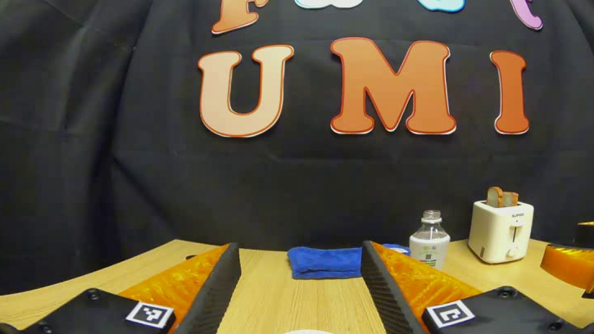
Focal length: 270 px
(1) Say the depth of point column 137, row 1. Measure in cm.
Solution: Point column 137, row 1 sits 72.2 cm from the camera.
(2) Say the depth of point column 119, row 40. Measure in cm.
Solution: Point column 119, row 40 sits 69.0 cm from the camera.
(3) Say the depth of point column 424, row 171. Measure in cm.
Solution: Point column 424, row 171 sits 69.0 cm from the camera.
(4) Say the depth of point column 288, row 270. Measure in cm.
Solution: Point column 288, row 270 sits 63.9 cm from the camera.
